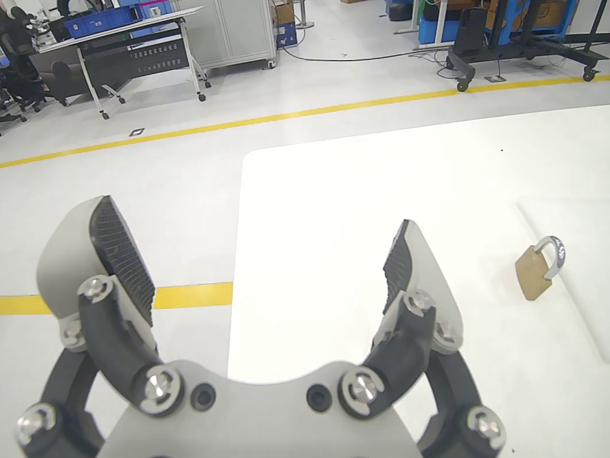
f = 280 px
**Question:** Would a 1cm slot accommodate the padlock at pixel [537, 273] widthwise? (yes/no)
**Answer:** no

